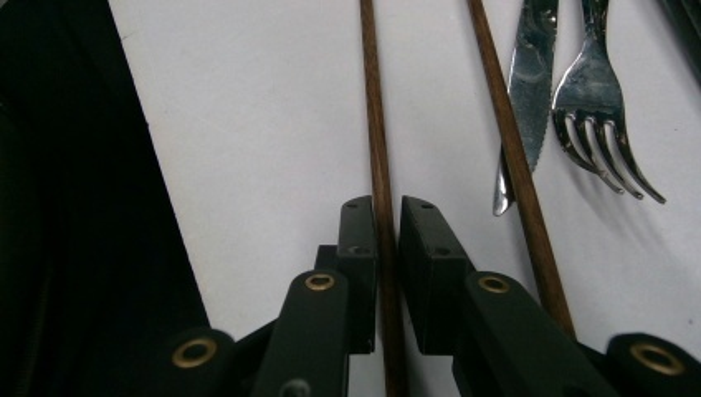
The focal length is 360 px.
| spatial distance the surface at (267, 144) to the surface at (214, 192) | 2.5 centimeters |
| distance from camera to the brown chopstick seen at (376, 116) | 12.9 centimeters |
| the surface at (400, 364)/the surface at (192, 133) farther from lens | The surface at (192, 133) |
